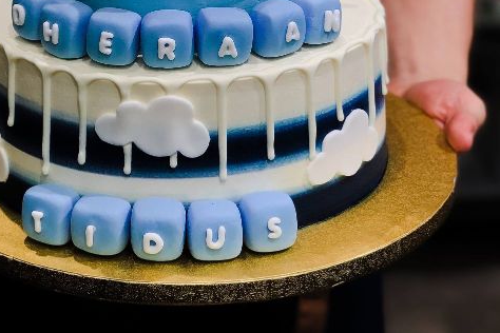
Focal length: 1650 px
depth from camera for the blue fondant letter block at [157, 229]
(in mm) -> Roughly 870 millimeters
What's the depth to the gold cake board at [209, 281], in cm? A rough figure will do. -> Roughly 86 centimeters
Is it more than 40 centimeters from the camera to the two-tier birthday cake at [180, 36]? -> Yes
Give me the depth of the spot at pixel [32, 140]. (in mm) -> Roughly 919 millimeters
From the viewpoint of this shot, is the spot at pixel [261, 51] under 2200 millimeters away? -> Yes
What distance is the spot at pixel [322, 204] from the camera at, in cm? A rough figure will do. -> Roughly 93 centimeters
